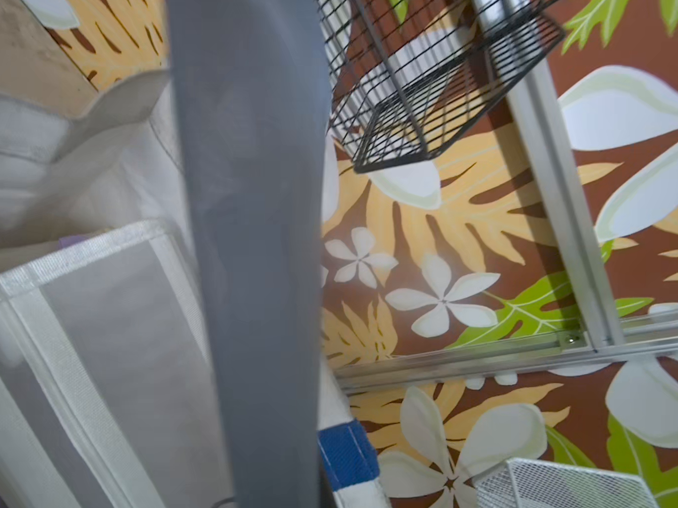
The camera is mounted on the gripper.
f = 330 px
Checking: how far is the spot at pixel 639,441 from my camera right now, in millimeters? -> Somewhere near 378 millimeters.
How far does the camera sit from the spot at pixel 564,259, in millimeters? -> Around 375 millimeters.
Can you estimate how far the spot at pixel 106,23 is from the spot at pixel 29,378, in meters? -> Around 0.391 meters, point to point.
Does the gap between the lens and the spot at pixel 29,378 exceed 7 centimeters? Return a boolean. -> True
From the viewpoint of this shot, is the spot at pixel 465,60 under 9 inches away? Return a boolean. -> False
